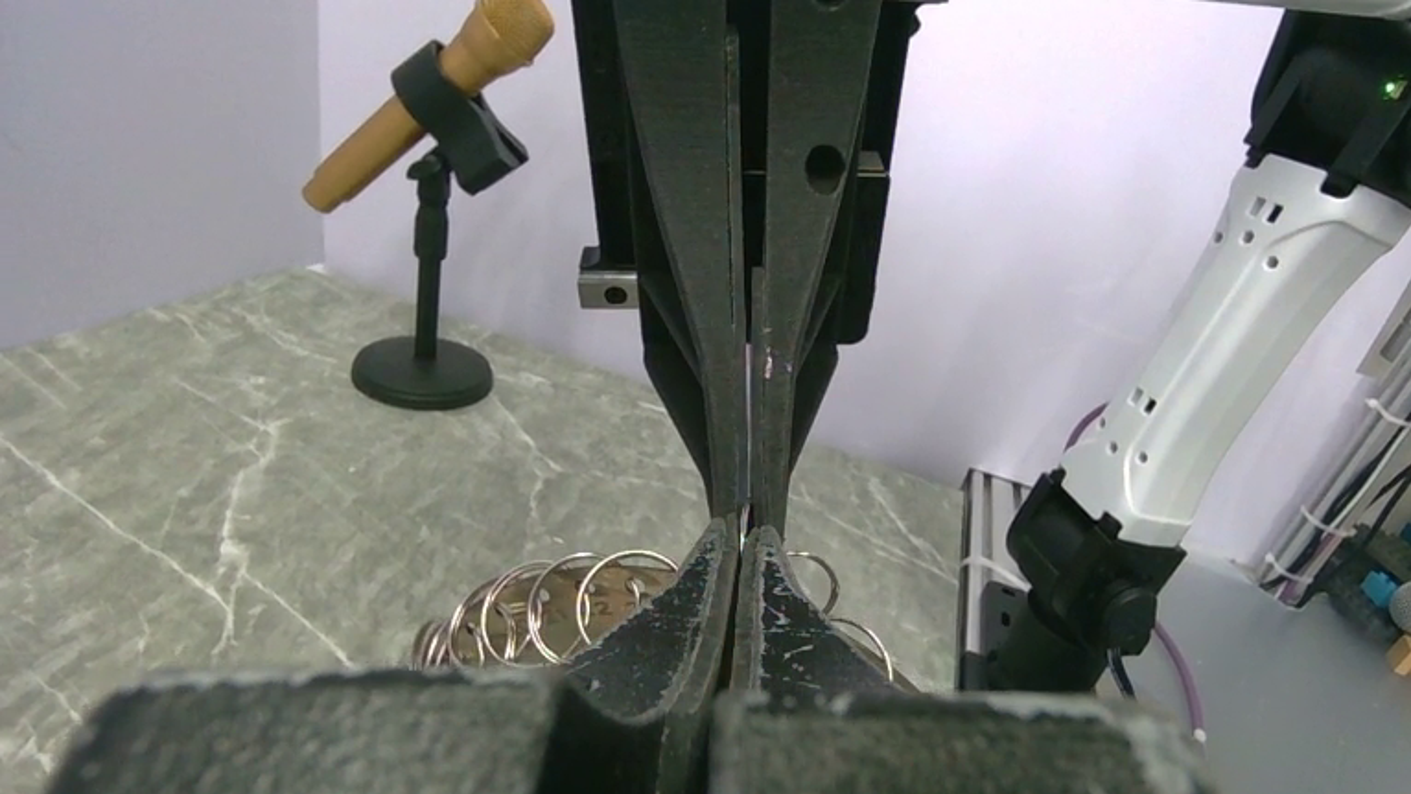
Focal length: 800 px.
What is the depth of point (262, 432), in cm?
55.7
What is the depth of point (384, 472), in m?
0.552
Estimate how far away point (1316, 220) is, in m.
0.350
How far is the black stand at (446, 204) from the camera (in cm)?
59.9
